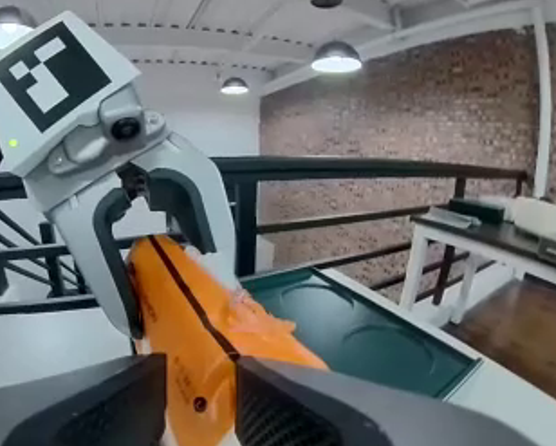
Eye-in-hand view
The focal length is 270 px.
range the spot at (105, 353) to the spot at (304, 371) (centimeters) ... 27
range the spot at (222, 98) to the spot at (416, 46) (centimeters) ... 372
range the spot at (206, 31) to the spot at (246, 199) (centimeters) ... 418
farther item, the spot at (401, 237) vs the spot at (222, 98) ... spot at (222, 98)
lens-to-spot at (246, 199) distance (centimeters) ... 84
